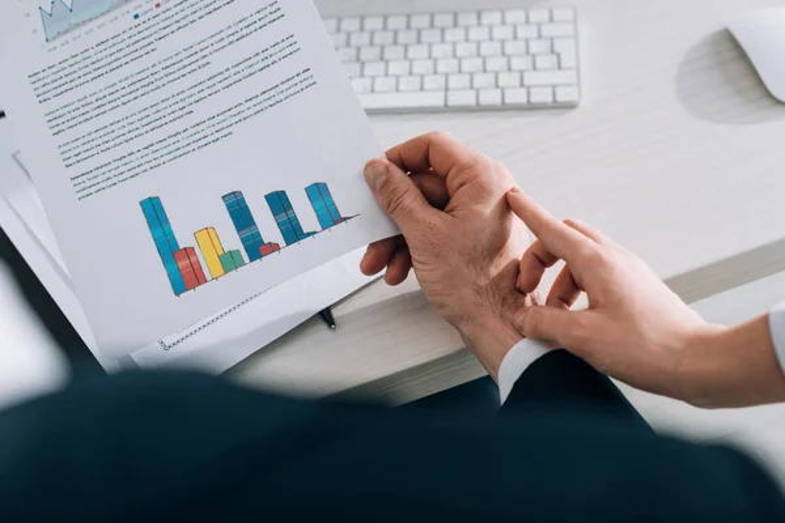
**Question:** Which one is more distant from the lens: the point at x=90, y=97 or the point at x=382, y=425?
**Answer:** the point at x=90, y=97

**Question:** Which one is more distant from the lens: the point at x=657, y=379 or the computer keyboard?
**Answer:** the computer keyboard

**Question:** how far the computer keyboard @ x=461, y=60 from the keyboard key @ x=402, y=101
**Answer:** 5.6 centimetres

**Question:** Kindly provide the distance between the point at x=382, y=425 and the point at x=657, y=379.
**Answer:** 25.9 centimetres

**Question:** please estimate depth for the keyboard key @ x=402, y=101
**Answer:** 85.7 centimetres

**Question:** Length of the straight line joining the point at x=90, y=97 and the point at x=628, y=42?
**Answer:** 39.5 centimetres

